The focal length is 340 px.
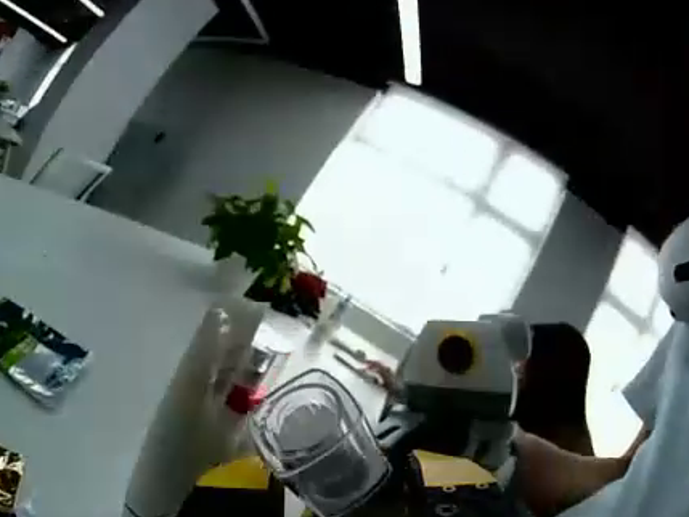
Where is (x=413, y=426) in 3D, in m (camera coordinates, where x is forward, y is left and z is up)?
(0.190, -0.044, -0.103)

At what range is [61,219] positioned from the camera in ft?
2.10

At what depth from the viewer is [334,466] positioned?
0.256 ft

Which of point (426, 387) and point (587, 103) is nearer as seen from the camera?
point (426, 387)

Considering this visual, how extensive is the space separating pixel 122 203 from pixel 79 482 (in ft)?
10.08

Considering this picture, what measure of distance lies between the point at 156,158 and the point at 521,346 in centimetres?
314.9

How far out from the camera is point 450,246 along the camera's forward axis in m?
2.47

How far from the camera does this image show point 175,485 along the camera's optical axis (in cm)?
14.6

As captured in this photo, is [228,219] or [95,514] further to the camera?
[228,219]

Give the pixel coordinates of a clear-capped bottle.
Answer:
[320, 439]

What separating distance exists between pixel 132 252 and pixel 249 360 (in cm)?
77.3

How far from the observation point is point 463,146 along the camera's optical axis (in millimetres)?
2605

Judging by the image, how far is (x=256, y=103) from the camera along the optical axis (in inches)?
106.06

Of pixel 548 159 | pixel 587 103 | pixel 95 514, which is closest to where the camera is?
pixel 95 514

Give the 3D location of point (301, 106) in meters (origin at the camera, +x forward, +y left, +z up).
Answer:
(2.684, 0.351, 1.304)

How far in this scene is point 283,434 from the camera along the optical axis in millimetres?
81

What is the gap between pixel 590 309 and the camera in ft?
7.39

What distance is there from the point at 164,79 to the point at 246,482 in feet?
12.35
